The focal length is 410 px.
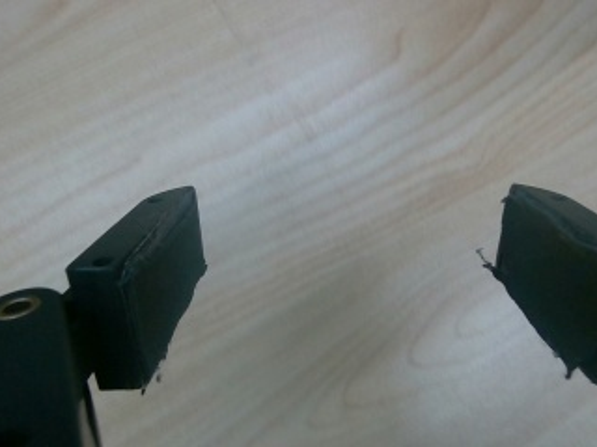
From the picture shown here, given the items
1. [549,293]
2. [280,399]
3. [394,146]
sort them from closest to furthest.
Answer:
[549,293], [280,399], [394,146]

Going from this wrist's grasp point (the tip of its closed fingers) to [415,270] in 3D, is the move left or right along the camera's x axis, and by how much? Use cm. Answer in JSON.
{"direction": "right", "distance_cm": 3.6}

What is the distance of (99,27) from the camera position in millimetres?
199

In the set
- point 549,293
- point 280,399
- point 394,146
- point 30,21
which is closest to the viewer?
point 549,293

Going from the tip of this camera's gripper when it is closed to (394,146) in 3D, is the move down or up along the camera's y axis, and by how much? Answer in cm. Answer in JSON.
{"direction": "up", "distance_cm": 3.0}

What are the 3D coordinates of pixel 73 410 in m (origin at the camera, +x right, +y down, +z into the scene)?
(-0.028, 0.024, 0.053)

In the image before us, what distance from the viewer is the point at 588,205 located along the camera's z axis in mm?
165

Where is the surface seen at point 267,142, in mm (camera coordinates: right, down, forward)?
(-13, -36, 181)

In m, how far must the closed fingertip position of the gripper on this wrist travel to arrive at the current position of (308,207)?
0.07

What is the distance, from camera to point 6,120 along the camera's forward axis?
0.19 metres

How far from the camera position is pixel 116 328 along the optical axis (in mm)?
74

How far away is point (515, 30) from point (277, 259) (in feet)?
0.52

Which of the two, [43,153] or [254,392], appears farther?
[43,153]

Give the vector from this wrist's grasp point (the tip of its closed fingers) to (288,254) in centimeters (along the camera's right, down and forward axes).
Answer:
(-1.6, 1.7, 6.1)

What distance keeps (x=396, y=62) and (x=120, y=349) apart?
0.553 feet

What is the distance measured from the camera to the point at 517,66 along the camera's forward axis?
183mm

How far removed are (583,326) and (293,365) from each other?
0.11 meters

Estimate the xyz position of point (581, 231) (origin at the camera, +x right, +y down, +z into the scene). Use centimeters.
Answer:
(5.6, 0.2, 7.6)

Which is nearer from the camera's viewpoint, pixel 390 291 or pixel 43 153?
pixel 390 291

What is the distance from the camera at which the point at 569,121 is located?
0.574 ft

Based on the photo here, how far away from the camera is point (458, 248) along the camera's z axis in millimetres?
164

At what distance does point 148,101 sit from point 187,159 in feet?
0.11

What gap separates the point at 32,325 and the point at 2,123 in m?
0.16

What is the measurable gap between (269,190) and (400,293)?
0.07 metres

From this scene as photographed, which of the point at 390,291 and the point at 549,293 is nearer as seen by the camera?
the point at 549,293

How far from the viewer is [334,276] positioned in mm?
164

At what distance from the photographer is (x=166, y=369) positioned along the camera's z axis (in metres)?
0.16
